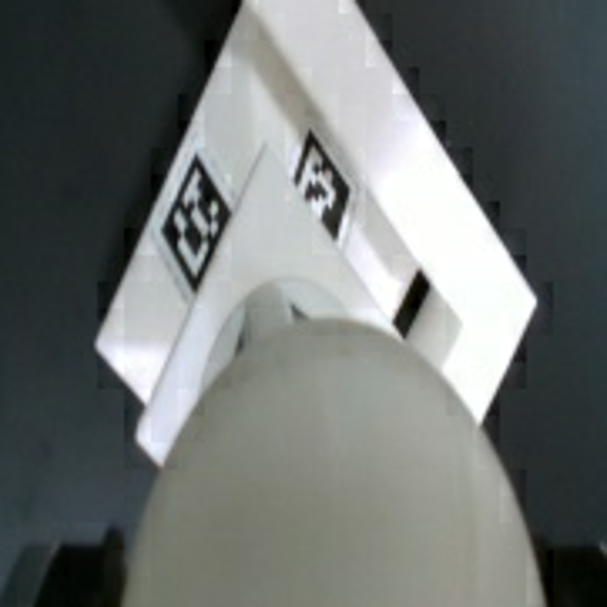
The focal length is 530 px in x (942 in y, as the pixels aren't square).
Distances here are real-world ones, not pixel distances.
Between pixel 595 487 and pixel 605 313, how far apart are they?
0.047m

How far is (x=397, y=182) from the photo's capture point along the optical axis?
0.577ft

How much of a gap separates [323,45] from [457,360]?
79 millimetres

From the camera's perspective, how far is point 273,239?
13.8cm

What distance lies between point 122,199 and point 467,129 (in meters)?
0.132

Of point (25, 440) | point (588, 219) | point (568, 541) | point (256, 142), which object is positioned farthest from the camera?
point (568, 541)

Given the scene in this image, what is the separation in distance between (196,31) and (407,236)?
0.276ft

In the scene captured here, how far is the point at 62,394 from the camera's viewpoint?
0.647ft

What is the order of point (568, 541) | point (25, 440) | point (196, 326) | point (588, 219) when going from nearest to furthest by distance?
point (196, 326)
point (25, 440)
point (588, 219)
point (568, 541)

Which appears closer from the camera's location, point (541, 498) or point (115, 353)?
point (115, 353)

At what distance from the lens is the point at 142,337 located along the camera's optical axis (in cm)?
18.4

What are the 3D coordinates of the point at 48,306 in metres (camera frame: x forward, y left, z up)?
(0.192, 0.093, -0.001)

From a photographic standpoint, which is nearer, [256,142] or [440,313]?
[256,142]

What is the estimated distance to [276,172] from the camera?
0.136 m

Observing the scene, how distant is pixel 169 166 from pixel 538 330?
156 mm

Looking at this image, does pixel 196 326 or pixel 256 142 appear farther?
pixel 256 142

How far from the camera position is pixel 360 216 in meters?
0.192

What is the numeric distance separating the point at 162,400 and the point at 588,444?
0.194 m

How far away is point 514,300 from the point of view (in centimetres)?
19.1

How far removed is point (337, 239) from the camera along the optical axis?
0.616 ft

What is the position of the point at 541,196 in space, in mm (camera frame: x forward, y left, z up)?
(218, -97, 25)

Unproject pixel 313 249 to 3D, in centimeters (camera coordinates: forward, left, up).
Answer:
(14.1, -0.3, 0.8)

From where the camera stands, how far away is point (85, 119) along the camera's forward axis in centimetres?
18.5
